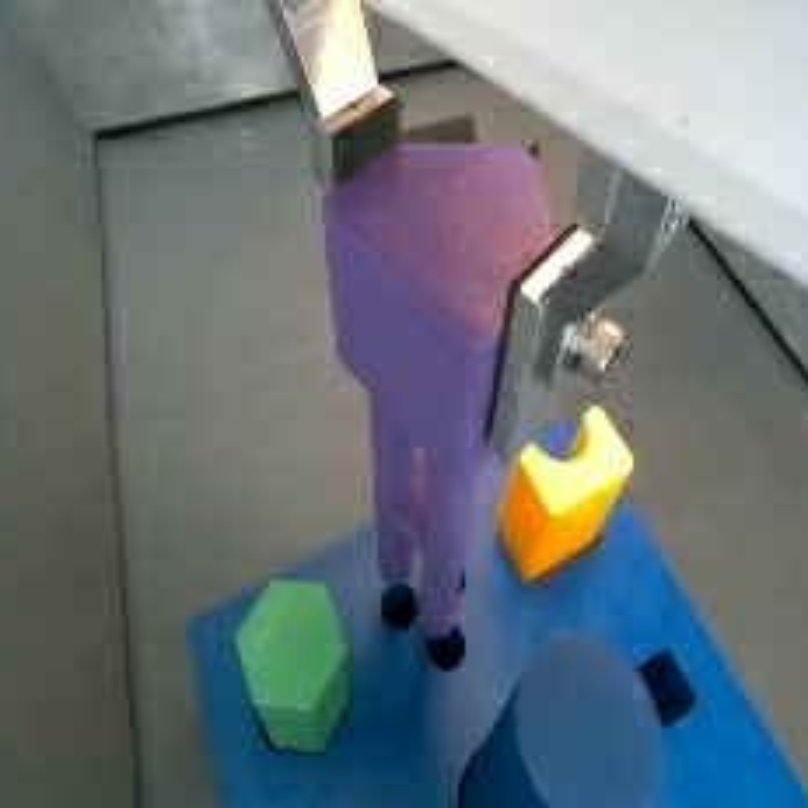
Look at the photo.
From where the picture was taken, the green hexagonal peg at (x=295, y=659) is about 20 cm away.
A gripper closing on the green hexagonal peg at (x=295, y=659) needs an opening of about 4 cm.
